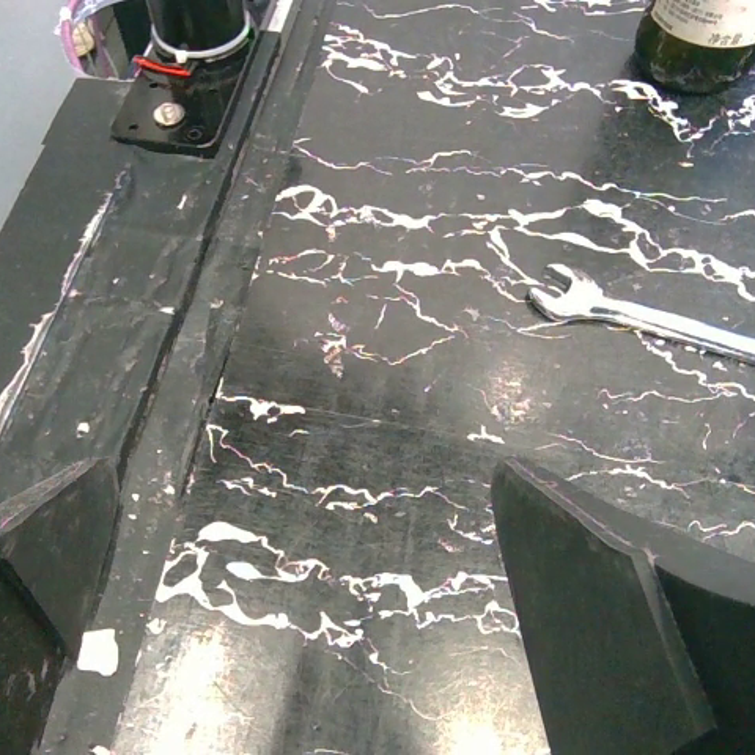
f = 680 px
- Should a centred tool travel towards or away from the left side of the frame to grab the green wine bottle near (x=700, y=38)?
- away from
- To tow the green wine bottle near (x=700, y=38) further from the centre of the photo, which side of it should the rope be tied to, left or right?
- right
